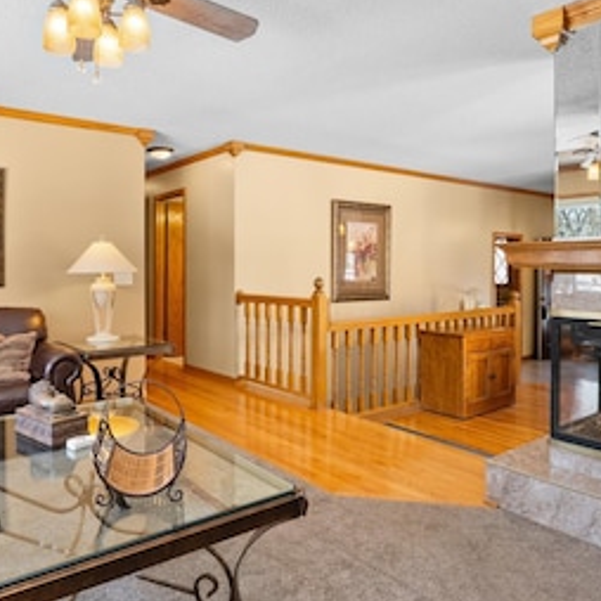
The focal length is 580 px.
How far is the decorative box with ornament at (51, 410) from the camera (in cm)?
233.2
